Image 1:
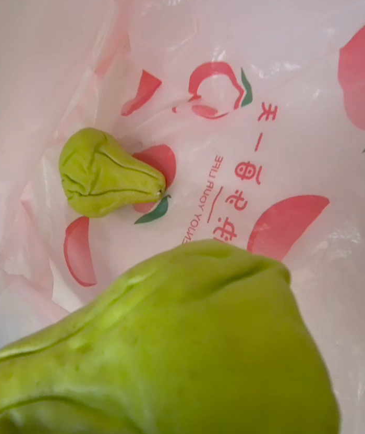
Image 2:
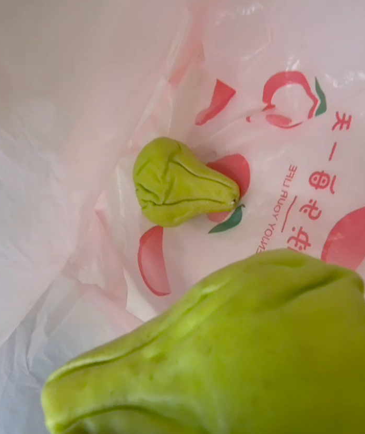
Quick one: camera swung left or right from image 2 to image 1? right
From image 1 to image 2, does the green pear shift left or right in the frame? right
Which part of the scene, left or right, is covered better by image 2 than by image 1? left
